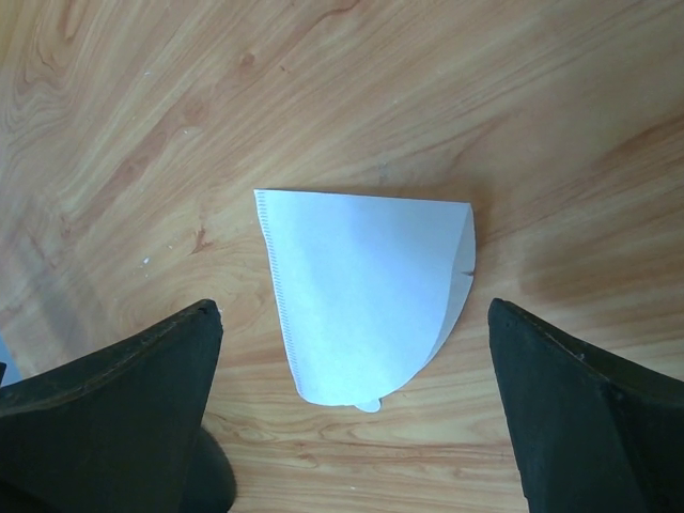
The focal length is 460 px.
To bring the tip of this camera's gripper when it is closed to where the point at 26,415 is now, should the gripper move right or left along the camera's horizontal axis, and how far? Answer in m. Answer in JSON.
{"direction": "left", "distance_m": 0.041}

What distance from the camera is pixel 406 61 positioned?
15.6 centimetres

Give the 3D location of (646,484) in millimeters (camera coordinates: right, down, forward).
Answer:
(45, 34, 66)

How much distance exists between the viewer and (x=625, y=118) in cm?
12.2

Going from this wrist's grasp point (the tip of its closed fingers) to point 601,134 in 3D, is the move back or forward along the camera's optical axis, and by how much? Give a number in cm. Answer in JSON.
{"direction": "back", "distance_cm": 2.2}

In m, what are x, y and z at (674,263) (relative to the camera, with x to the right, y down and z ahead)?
(0.095, 0.002, 0.126)

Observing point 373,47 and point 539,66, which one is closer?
point 539,66

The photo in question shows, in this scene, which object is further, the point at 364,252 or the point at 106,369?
the point at 364,252

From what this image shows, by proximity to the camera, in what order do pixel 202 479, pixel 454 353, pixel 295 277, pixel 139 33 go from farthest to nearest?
pixel 202 479, pixel 139 33, pixel 295 277, pixel 454 353

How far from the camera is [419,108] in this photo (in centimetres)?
15.9

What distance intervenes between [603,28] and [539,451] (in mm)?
110

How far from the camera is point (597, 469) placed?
0.079 m

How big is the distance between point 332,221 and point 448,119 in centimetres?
6.5

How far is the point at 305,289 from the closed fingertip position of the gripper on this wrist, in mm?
72

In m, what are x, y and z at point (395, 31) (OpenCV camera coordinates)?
(0.019, -0.077, 0.155)

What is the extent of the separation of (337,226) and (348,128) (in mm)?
40

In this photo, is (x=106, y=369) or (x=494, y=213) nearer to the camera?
(x=106, y=369)

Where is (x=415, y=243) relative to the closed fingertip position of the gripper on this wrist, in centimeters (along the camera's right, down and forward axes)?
(2.9, -2.2, 2.0)

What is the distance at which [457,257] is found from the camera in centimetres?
16.1

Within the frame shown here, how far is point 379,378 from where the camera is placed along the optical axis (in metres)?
0.209

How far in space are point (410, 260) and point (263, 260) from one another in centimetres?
9.5

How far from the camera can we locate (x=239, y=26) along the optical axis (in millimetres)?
198

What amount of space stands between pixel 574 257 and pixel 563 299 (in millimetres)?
16

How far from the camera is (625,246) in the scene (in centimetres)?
13.3

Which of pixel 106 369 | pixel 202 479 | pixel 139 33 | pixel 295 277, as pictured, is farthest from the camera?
pixel 202 479

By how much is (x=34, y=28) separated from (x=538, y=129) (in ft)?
1.112

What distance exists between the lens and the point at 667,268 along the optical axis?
5.04 inches
